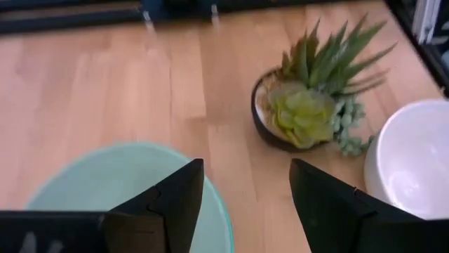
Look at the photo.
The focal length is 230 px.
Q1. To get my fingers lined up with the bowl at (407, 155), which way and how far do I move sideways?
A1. right 19.7cm

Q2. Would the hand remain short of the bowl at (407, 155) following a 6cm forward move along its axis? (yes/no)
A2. yes

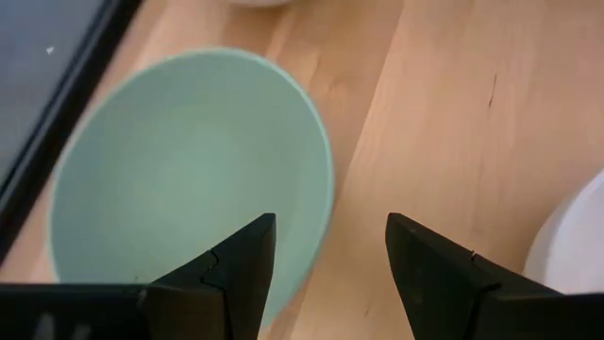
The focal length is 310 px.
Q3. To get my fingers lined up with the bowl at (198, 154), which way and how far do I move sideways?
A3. left 7.0cm

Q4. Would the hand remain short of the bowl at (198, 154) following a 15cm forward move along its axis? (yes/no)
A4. no

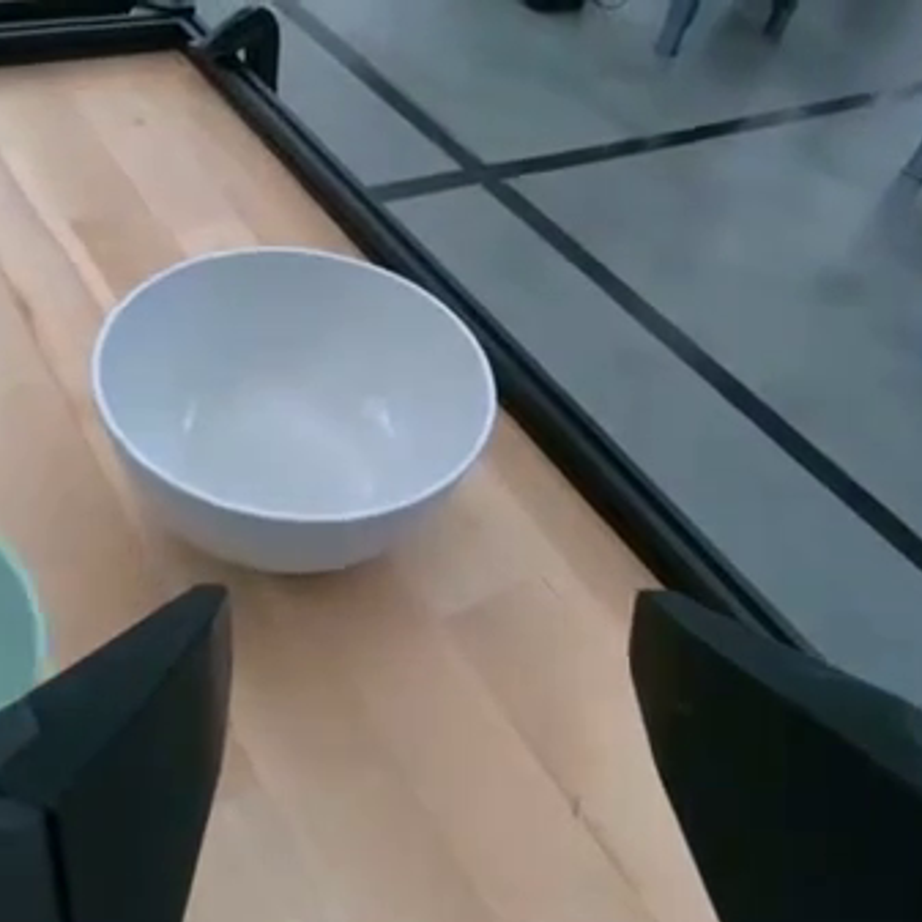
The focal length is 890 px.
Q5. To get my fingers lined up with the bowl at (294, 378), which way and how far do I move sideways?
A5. left 3.3cm

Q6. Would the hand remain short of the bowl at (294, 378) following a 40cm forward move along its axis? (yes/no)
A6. no

